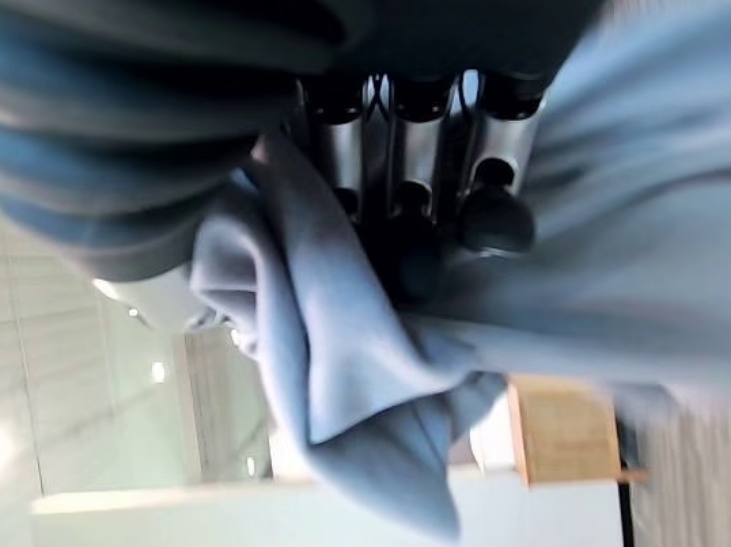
Q1. Tell me the distance from the camera to the spot at pixel column 75, row 149.
A1. 12.6 cm

Q2. Which is nearest the camera out of the spot at pixel column 59, row 120 and the spot at pixel column 147, row 251?
A2. the spot at pixel column 59, row 120

Q3. Please compare the spot at pixel column 25, row 0 and the spot at pixel column 295, row 44 and say which is nearer to the camera.
A3. the spot at pixel column 25, row 0

Q4. How far away does the spot at pixel column 136, row 27 sit from the point where this was shot?
A4. 10.2 cm

Q5. In the actual world, the spot at pixel column 37, row 97 is how far from the spot at pixel column 25, row 0?
A5. 2.3 cm

Q6. Depth estimate for the spot at pixel column 37, row 97, please.
A6. 10.8 cm

Q7. What's the distance between the spot at pixel column 75, row 149 and the spot at pixel column 295, row 44?
A7. 7.3 cm

